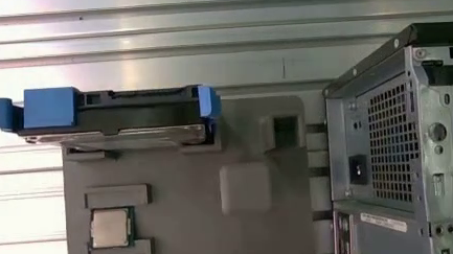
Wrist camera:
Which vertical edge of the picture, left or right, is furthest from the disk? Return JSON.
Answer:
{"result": "right"}
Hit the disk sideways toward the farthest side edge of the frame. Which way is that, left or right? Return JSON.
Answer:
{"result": "right"}
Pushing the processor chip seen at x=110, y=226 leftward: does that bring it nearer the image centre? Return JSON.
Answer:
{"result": "no"}
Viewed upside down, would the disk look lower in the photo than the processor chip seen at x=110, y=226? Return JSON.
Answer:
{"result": "yes"}
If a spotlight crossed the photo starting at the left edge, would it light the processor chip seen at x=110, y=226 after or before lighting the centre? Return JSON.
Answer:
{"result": "before"}
